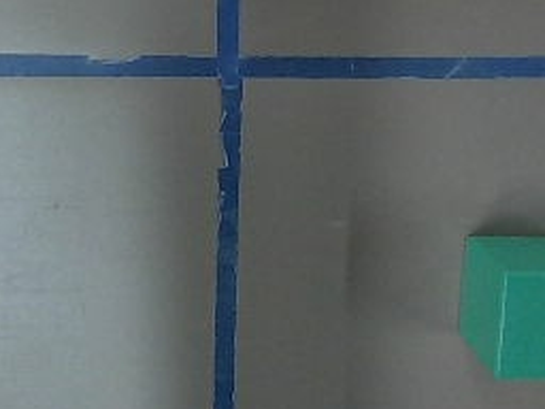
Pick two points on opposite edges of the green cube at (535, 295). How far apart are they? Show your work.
Real size ≈ 6.8 cm
Opposite edges: (533, 381), (537, 234)
Apparent size = √((537 - 533)² + (381 - 234)²) = 147 px
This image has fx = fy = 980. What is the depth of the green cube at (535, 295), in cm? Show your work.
Distance = focal length · real size / apparent size = 980 · 6.8 / 147 = 45.3 cm
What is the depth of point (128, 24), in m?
0.437
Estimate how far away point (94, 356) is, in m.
0.465
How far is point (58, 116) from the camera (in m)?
0.443
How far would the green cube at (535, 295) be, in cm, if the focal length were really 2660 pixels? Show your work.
Distance = focal length · real size / apparent size = 2660 · 6.8 / 147 = 123.0 cm
